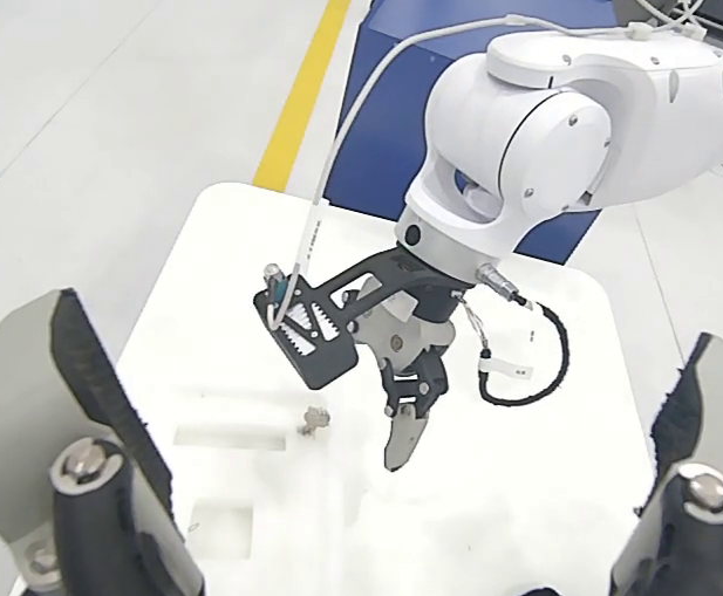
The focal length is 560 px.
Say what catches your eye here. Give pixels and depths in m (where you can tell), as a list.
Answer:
- blue cart (470,31)
- key (314,419): 0.532 m

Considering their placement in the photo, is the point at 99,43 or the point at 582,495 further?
the point at 99,43

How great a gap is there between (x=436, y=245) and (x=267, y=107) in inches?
70.36

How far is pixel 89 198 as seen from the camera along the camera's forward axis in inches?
60.47

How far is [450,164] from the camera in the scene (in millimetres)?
364

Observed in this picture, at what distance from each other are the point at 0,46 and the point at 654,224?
2.39 m

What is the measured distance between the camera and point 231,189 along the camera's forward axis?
774mm

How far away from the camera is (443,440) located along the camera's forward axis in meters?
0.59

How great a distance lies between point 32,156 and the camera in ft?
5.18

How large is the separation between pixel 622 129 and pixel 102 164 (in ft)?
5.25

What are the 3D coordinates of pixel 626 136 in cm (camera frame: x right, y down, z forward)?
(15.8, -9.7, 32.4)

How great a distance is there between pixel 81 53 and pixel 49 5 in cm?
34.0

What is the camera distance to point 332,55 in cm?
228.8

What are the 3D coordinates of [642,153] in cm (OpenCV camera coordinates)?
(17.3, -8.9, 33.4)

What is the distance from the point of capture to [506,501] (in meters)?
0.56

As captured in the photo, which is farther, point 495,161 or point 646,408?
point 646,408

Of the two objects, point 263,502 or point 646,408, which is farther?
point 646,408

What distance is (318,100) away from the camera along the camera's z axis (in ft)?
6.81
